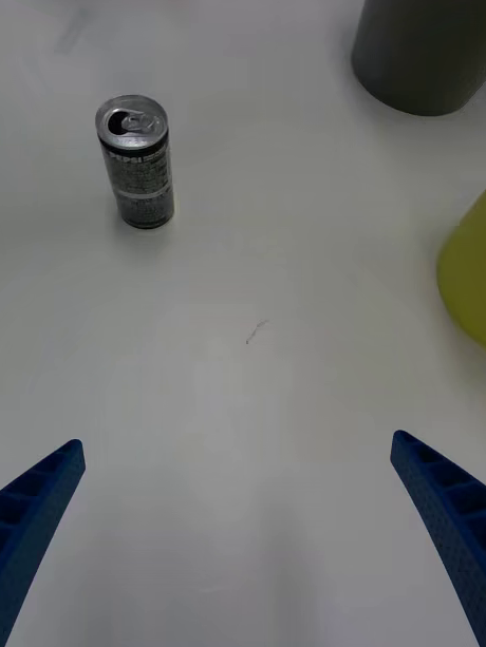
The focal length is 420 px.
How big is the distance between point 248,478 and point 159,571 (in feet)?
0.29

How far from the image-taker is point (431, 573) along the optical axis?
30.6cm

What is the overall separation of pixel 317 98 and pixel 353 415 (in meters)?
0.35

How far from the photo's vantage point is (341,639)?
0.923ft

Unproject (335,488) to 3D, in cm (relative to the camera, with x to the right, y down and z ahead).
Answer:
(7.1, 12.7, 31.8)

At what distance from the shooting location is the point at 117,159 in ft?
0.98

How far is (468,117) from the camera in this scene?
0.49 metres

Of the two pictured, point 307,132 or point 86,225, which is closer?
point 86,225

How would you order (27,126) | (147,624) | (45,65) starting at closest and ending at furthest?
(147,624), (27,126), (45,65)

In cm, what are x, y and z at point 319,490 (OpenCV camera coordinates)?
(5.9, 12.8, 31.6)

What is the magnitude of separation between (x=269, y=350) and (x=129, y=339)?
4.59 inches

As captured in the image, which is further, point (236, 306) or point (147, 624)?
point (236, 306)

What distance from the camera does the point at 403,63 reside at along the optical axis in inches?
17.17

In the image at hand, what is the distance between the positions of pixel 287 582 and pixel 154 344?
202mm

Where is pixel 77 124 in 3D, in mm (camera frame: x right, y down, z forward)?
(-166, -201, 414)

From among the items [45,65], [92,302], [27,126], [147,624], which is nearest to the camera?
[147,624]

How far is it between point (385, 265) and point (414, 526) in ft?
0.75

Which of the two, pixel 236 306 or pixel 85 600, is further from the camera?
pixel 236 306

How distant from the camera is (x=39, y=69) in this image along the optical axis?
0.43 meters

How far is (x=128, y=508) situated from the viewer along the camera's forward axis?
0.29m

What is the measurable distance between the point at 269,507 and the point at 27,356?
22.0cm

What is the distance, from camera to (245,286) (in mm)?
371

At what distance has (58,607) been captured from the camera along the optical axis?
265 mm
